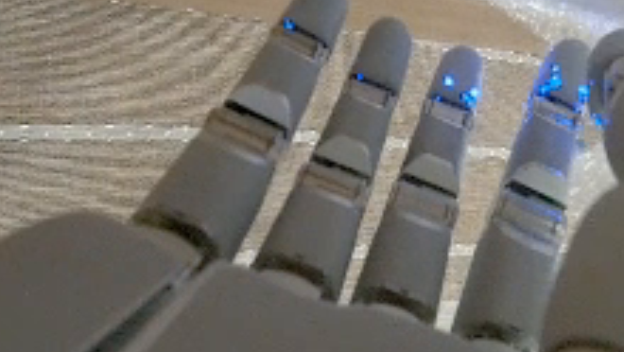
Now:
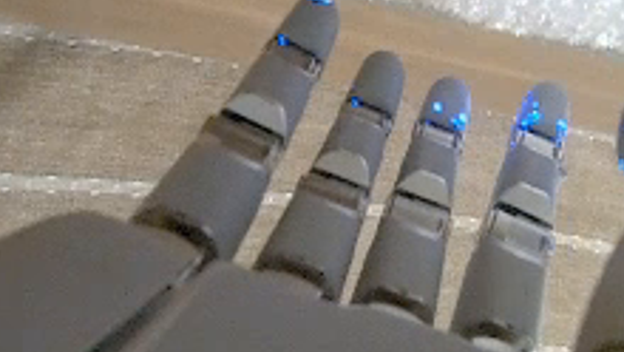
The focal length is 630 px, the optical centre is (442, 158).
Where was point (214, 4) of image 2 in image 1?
out of view
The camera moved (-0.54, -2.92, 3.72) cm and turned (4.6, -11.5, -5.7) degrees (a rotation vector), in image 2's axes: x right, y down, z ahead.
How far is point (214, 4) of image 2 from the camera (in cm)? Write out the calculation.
In image 1: out of view, so can't triangulate
Estimated depth ≈ 34.3 cm
